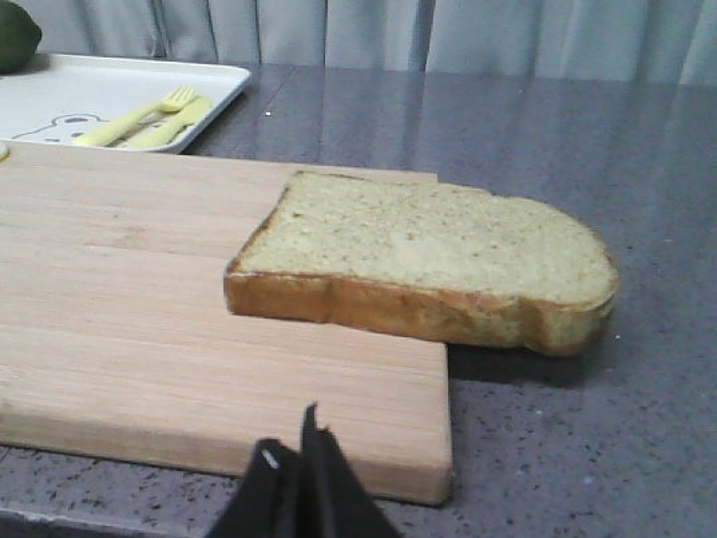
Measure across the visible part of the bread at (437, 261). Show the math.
Real size ≈ 13.8 cm
Edge pixels: (253, 236), (617, 287)
Size in pixels = √((617 − 253)² + (287 − 236)²) = 368 px
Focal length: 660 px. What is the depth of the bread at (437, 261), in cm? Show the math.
Depth = focal length × real size / size in pixels = 660 × 13.8 / 368 = 24.8 cm
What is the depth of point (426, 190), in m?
0.318
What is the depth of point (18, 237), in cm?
30.3
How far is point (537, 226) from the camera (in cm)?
28.5
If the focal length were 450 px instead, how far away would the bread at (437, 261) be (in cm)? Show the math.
Depth = focal length × real size / size in pixels = 450 × 13.8 / 368 = 16.9 cm
